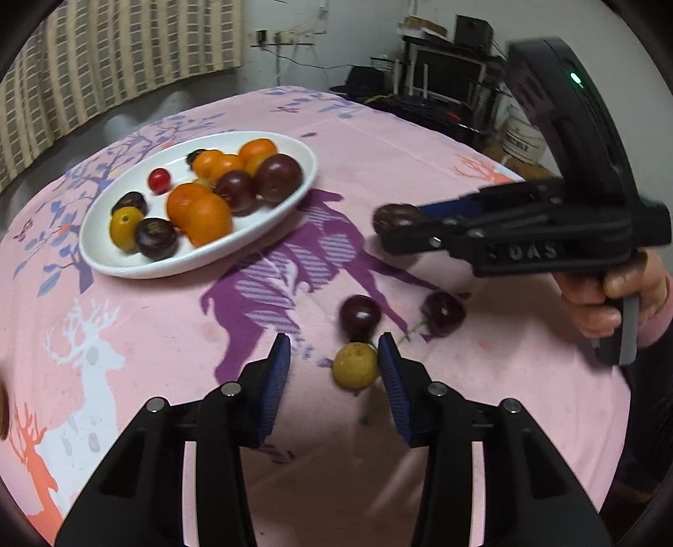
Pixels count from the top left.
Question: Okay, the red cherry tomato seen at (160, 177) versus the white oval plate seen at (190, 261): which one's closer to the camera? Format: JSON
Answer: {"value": "white oval plate"}

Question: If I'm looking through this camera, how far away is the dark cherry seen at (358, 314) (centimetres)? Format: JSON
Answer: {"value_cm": 13.7}

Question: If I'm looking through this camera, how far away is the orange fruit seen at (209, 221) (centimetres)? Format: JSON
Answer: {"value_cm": 15.1}

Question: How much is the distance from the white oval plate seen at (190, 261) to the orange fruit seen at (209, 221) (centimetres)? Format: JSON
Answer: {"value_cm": 2.9}

